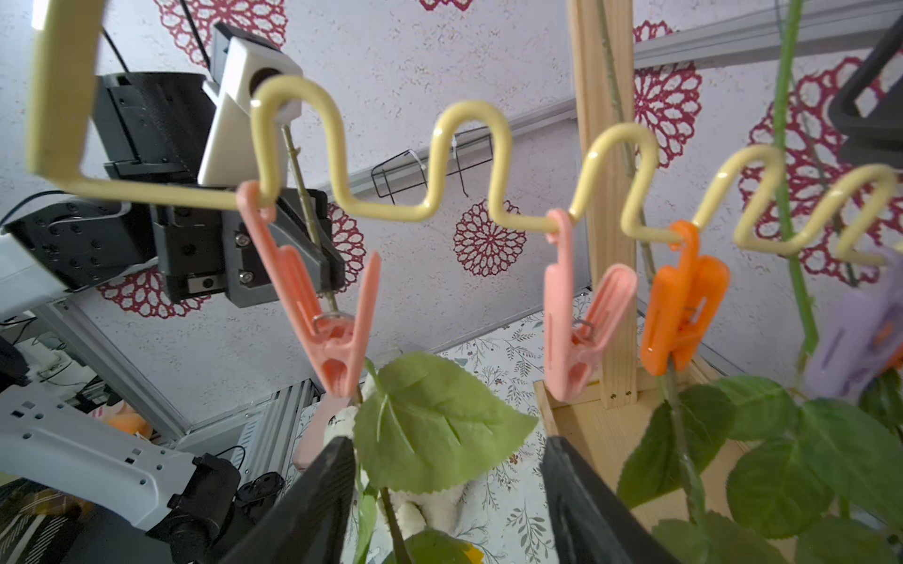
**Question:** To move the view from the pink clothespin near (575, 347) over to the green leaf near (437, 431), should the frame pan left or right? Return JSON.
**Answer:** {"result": "left"}

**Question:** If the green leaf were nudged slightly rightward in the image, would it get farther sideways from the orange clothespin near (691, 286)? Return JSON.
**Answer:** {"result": "no"}

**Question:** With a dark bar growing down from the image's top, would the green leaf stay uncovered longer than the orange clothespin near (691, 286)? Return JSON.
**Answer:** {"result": "yes"}

